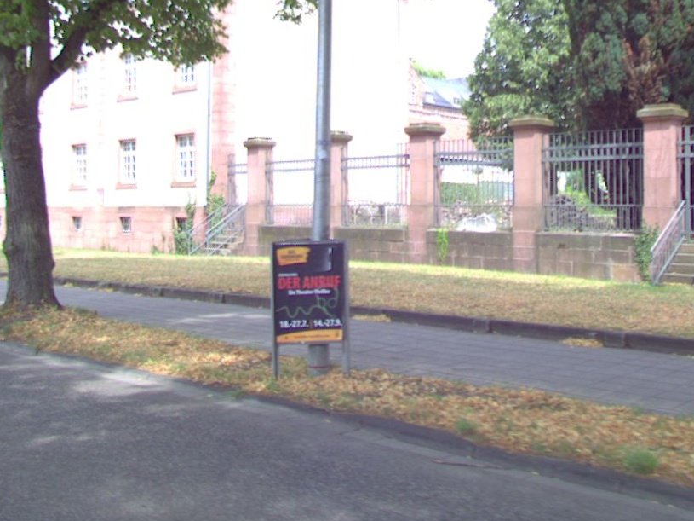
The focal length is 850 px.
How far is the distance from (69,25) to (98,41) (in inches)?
20.2

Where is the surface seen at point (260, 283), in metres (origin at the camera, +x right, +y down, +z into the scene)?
(-1.58, 0.39, 15.88)

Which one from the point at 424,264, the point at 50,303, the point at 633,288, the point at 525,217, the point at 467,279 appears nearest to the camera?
the point at 50,303

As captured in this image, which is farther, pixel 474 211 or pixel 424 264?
pixel 474 211

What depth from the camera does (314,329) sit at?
36.1 feet

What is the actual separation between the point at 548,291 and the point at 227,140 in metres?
16.6

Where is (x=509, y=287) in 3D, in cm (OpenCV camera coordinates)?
(297, 48, 1540)

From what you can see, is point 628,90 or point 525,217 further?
point 525,217

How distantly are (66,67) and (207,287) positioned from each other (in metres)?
4.87

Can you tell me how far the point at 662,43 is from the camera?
18164mm

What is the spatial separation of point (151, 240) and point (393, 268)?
44.8ft

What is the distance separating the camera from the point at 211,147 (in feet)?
95.4

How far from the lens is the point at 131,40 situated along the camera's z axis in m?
11.8

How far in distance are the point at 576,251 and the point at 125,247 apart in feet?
63.8

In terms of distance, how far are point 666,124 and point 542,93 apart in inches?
853

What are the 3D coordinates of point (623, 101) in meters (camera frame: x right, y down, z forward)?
(6.24, -3.45, 18.57)

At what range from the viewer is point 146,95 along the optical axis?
105 feet

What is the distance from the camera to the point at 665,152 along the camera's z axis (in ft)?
57.9

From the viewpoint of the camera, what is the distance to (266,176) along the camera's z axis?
90.4 ft

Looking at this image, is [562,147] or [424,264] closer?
[562,147]

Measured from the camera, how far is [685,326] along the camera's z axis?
9.48 metres

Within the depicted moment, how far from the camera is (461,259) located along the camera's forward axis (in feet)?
70.9

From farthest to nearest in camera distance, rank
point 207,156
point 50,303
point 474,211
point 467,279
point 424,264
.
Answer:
point 207,156 → point 474,211 → point 424,264 → point 467,279 → point 50,303
